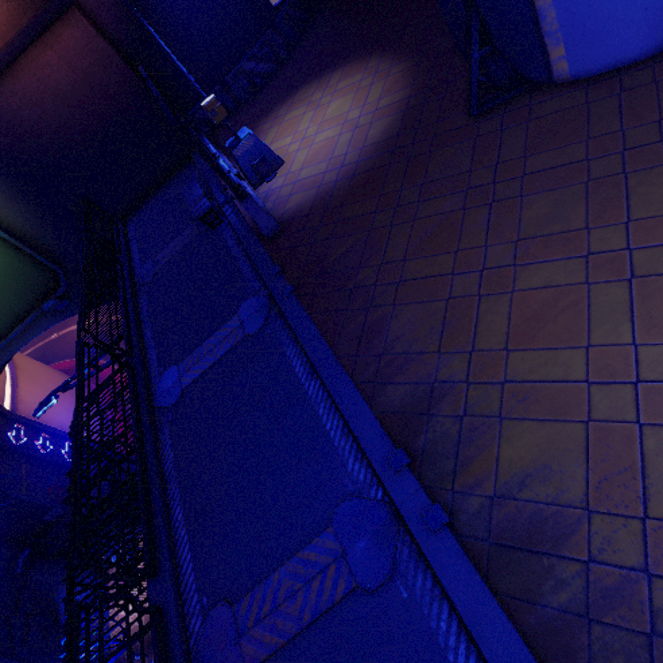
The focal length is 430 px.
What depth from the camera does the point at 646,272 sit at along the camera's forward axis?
4713mm

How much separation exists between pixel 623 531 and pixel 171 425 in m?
7.21

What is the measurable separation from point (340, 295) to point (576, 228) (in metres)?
3.67

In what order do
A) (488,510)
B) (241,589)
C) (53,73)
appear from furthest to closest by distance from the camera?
1. (53,73)
2. (241,589)
3. (488,510)

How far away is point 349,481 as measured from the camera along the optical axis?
551 cm

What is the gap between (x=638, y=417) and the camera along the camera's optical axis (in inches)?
158

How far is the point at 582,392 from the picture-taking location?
441 centimetres

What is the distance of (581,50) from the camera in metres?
6.47

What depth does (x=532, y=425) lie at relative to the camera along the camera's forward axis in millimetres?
4516

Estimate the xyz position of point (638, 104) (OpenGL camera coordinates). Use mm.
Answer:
(4464, 3291, -6075)

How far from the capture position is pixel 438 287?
630 cm

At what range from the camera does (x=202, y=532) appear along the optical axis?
21.0 feet

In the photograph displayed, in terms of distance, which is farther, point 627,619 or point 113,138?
point 113,138

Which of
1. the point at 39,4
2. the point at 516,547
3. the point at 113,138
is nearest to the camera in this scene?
the point at 516,547

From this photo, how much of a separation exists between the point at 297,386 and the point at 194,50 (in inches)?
618

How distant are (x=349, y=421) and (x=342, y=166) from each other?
621 cm

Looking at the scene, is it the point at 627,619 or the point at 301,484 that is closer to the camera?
the point at 627,619

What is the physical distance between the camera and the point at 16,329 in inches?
643

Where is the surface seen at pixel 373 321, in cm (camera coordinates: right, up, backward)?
(68, 15, -665)

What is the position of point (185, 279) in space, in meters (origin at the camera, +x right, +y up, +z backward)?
(-3.62, 1.28, -11.13)

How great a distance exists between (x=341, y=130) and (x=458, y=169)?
4.26 meters

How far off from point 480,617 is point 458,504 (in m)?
1.04

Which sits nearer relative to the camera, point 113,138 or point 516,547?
point 516,547
